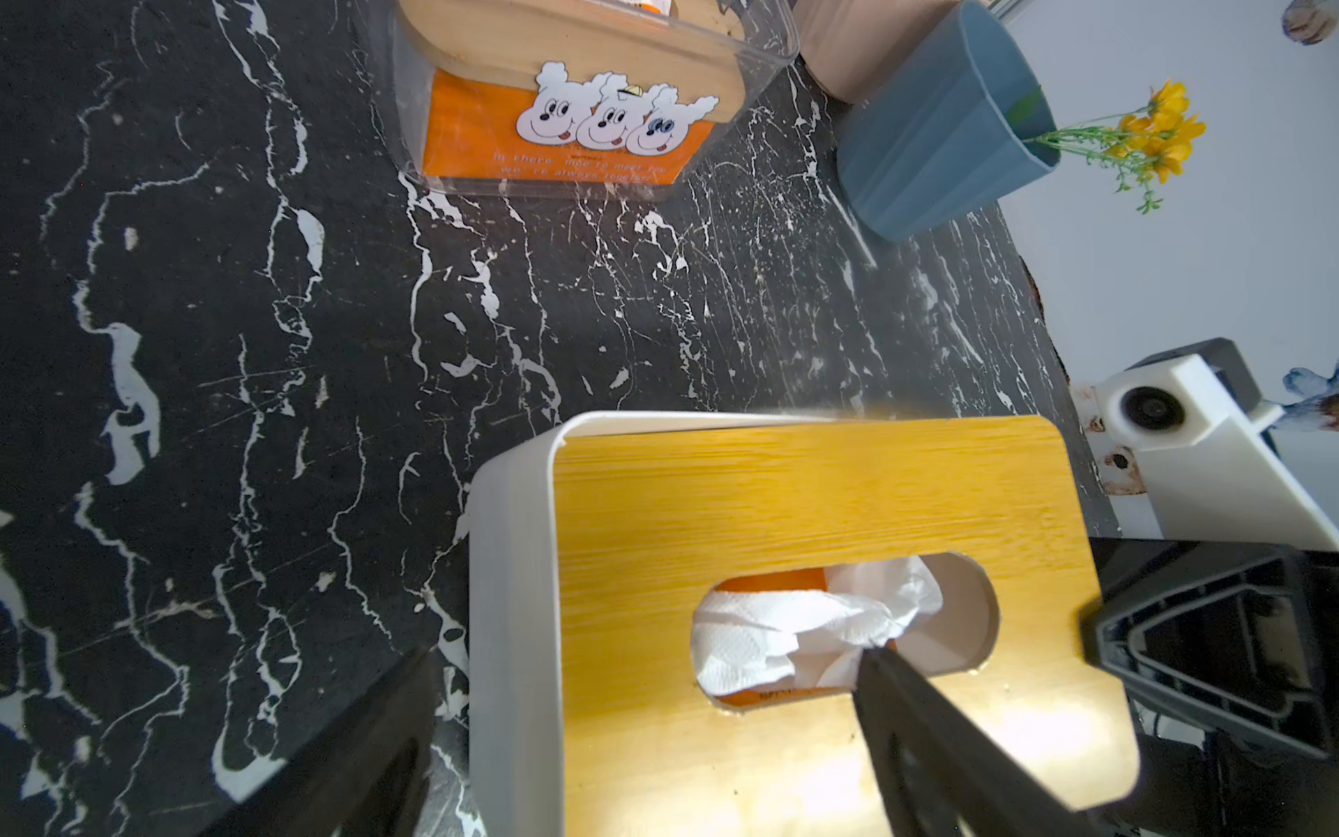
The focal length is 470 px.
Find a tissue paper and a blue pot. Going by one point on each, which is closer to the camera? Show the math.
Tissue paper: pixel (788, 637), depth ≈ 14.7 cm
Blue pot: pixel (932, 155), depth ≈ 34.8 cm
Depths: 14.7 < 34.8
Answer: tissue paper
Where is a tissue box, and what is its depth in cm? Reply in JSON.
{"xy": [607, 748], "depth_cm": 11.9}
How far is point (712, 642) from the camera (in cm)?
13.7
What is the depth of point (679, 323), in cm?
28.2
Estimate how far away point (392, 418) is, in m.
0.192
